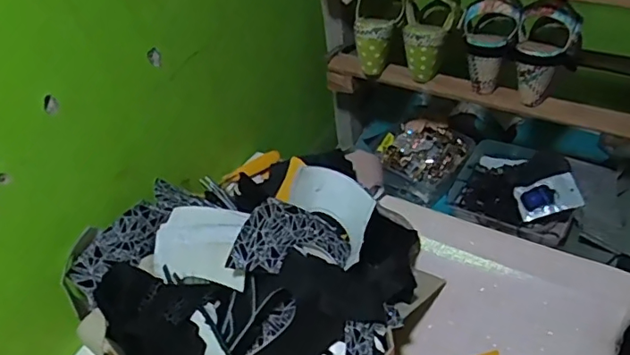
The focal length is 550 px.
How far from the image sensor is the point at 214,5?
30.66 inches

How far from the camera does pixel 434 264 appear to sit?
755 millimetres

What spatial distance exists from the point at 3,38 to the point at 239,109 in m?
0.407

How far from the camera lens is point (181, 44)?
2.436 ft

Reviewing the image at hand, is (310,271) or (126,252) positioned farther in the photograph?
(126,252)

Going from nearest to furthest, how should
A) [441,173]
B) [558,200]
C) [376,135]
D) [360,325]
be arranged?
[360,325]
[558,200]
[441,173]
[376,135]

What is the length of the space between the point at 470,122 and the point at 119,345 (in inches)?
33.08

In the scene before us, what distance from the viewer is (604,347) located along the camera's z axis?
646 millimetres

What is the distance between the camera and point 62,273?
652 millimetres

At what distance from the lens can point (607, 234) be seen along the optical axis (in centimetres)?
85.3

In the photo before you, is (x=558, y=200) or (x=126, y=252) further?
(x=558, y=200)

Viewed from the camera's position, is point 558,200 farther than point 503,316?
Yes

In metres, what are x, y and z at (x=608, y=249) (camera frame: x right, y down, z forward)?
(0.461, 0.114, 0.844)

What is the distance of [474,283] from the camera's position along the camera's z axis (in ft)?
2.371

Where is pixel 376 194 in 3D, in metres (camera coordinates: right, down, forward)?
(0.091, 0.025, 0.808)

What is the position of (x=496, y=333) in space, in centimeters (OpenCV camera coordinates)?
(22.5, 19.3, 67.1)

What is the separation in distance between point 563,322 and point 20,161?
64.8 centimetres

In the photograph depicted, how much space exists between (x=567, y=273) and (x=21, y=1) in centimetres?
69.8

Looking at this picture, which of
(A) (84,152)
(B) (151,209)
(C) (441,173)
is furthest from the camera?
(C) (441,173)

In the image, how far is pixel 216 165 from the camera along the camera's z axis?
2.864 feet

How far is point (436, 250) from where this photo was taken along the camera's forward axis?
2.519 feet

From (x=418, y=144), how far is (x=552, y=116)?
0.283m

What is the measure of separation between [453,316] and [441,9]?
1.654 ft
